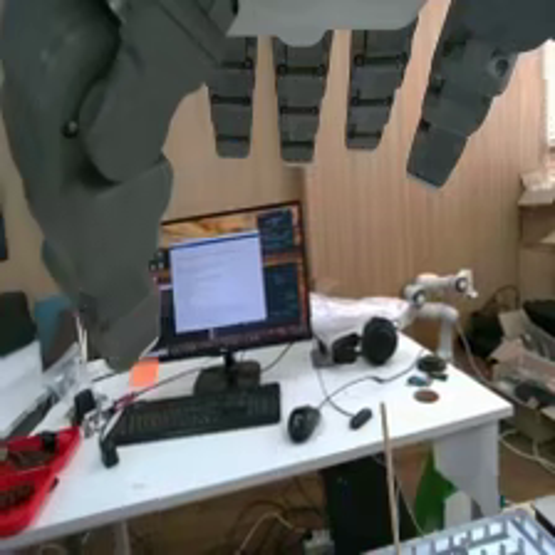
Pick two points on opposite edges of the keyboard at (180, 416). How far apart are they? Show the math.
Real span: about 42.4 cm
Endpoints: (115, 426), (277, 403)
Apparent span = sqrt((277 - 115)^2 + (426 - 403)^2) = 164 px
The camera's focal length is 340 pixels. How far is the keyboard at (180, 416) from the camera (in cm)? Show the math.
Depth = focal length * real span / apparent span = 340 * 42.4 / 164 = 87.9 cm
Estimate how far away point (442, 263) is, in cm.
276.1
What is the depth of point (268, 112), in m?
2.55
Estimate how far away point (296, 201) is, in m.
1.03
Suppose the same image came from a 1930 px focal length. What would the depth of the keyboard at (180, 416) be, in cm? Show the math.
Depth = focal length * real span / apparent span = 1930 * 42.4 / 164 = 499.0 cm
